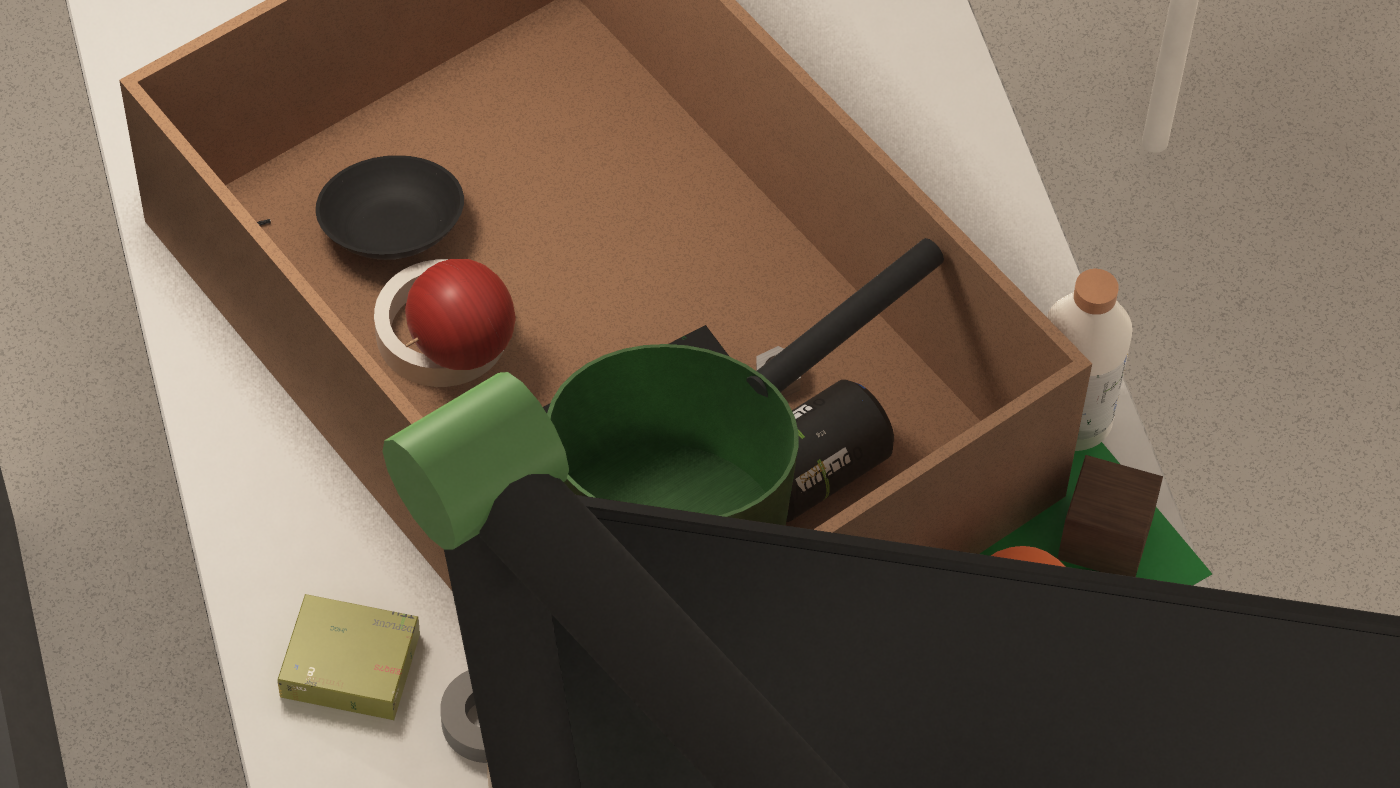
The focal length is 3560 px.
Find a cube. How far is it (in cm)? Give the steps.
Pixel: (1109, 517)
Edges: (1069, 506), (1149, 528)
Apparent size = sqrt((1149 - 1069)**2 + (528 - 506)**2) = 83 px
Physical size ~ 5.8 cm
Depth = focal length * physical size / apparent size = 3560 * 5.8 / 83 = 248.8 cm
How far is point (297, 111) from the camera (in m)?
2.694
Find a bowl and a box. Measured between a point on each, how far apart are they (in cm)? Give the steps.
Bowl: pixel (390, 206), depth ~ 268.9 cm
Box: pixel (349, 657), depth ~ 245.2 cm
Difference across the image ~ 32.3 cm
Depth difference = 268.9 - 245.2 = 23.7 cm
Distance = sqrt(difference across the image**2 + depth difference**2) = sqrt(32.3**2 + 23.7**2) = 40.1 cm
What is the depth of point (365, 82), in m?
2.724
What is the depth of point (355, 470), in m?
2.558
